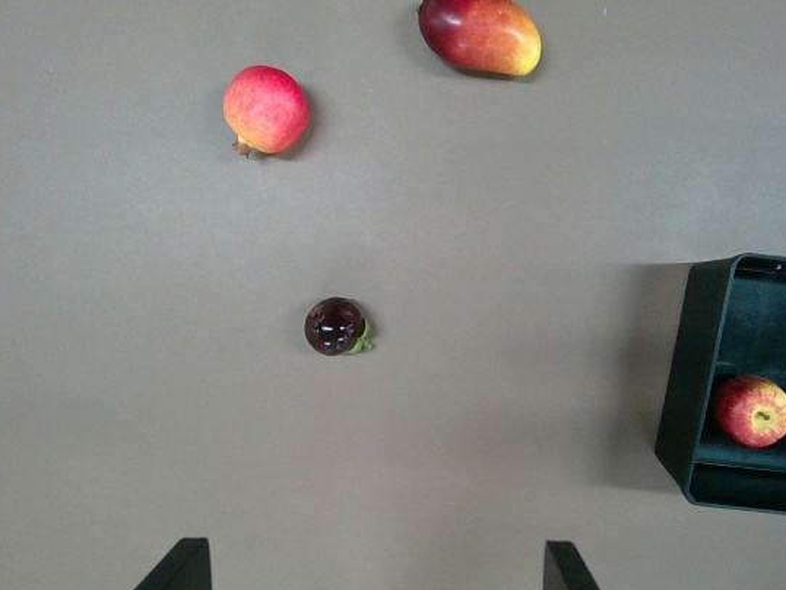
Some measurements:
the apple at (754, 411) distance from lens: 22.0 inches
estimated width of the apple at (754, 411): 2.9 inches
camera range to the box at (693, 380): 21.8 inches
